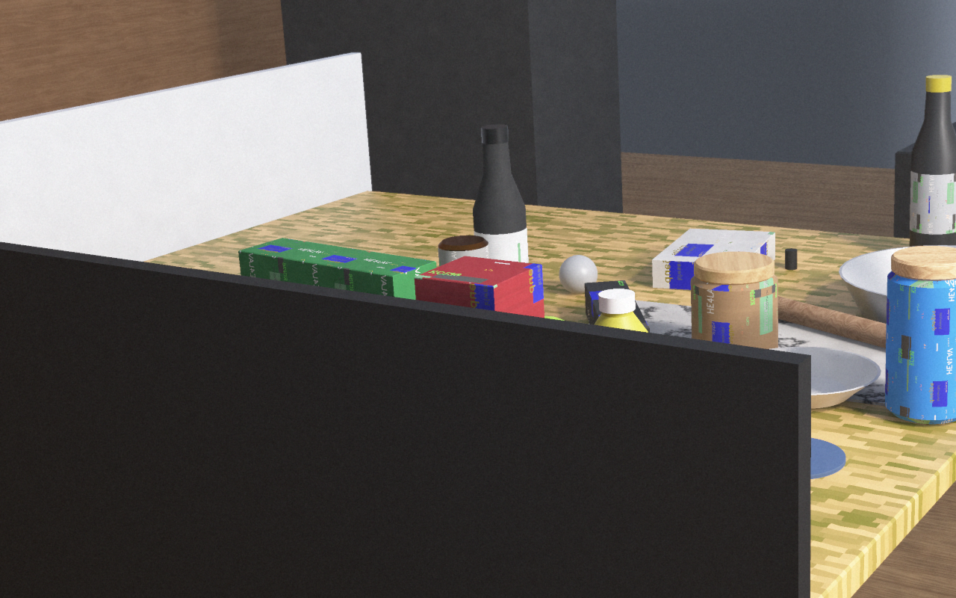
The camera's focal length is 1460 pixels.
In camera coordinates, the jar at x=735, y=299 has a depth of 1.45 m.
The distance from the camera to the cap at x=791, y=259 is 1.83 m.
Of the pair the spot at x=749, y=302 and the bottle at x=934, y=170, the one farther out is the bottle at x=934, y=170.
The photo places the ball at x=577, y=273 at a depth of 1.76 m.
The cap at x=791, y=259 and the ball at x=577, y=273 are 0.28 m apart.
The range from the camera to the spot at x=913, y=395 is 1.30 m.
